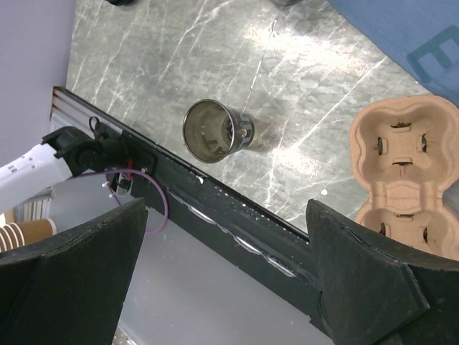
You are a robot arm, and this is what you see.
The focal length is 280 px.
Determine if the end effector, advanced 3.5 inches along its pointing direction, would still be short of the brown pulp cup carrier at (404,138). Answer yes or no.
yes
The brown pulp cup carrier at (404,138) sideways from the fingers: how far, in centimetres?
20.4 centimetres to the right
